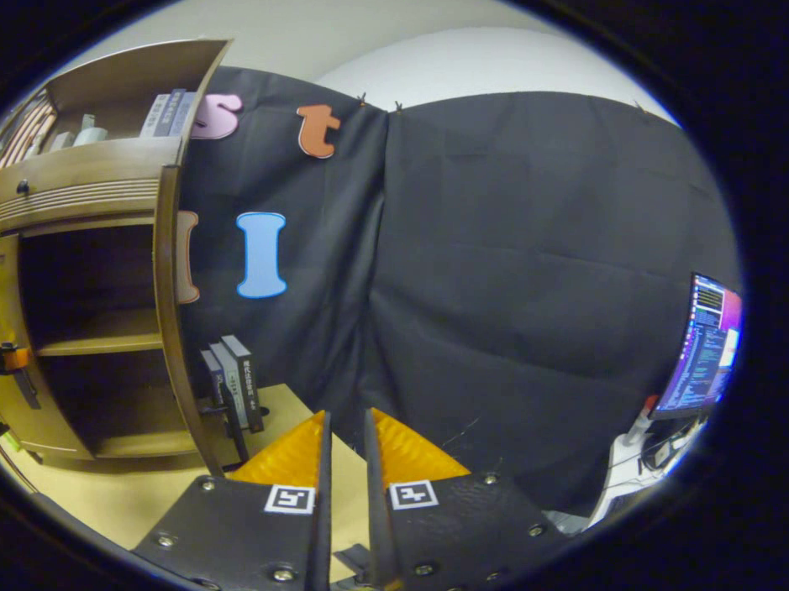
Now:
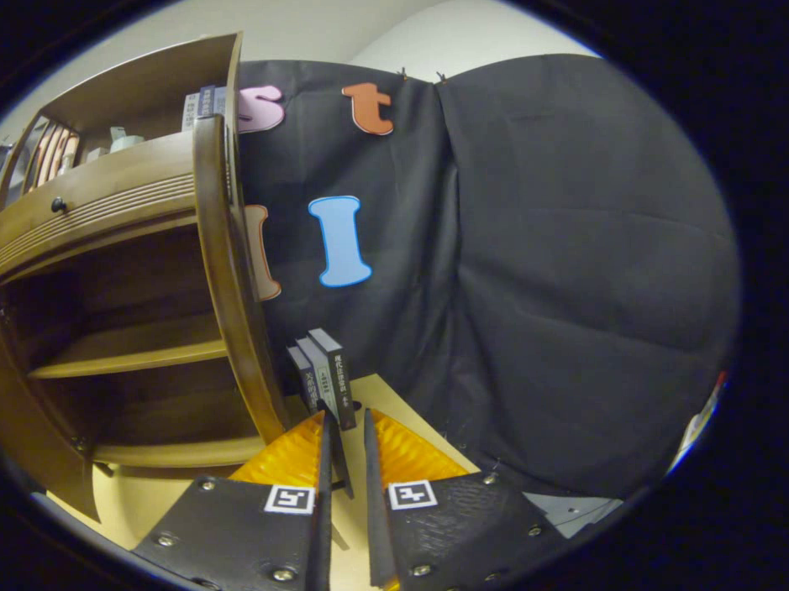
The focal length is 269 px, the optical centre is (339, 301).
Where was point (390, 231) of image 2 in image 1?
[309, 250]
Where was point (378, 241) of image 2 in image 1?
[296, 259]
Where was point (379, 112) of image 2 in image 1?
[325, 135]
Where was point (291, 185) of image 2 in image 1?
[224, 197]
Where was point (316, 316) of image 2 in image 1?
[230, 324]
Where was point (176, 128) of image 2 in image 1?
[138, 125]
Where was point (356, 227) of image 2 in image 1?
[278, 244]
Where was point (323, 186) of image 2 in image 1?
[255, 201]
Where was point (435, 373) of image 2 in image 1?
[342, 387]
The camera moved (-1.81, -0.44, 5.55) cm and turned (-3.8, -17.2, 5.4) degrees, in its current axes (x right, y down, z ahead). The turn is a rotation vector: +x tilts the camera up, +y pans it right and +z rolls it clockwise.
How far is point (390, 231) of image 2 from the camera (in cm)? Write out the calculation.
Same point in image 1: (309, 250)
Lens distortion: too large to triangulate
Estimated depth: about 80.7 cm
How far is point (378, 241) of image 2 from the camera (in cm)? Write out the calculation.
Same point in image 1: (296, 259)
Lens distortion: too large to triangulate
Estimated depth: about 80.7 cm
